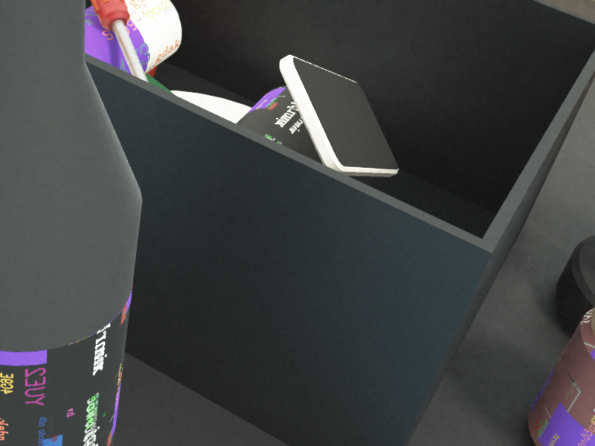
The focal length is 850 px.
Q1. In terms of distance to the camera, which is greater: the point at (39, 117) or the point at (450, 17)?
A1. point at (450, 17)

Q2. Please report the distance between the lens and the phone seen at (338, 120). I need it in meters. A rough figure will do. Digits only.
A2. 0.49

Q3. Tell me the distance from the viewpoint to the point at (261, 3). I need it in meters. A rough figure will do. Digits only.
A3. 0.67

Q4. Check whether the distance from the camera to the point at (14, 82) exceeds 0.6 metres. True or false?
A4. false

